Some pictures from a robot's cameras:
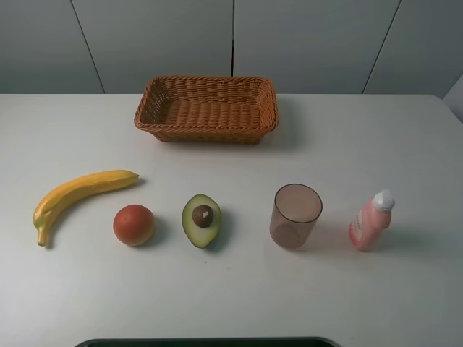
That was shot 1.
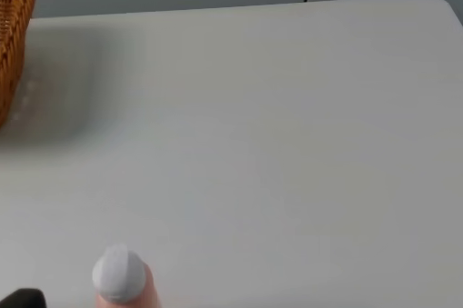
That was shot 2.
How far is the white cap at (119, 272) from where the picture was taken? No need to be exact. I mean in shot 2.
0.30 metres
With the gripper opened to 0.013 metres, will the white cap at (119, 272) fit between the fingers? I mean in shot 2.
No
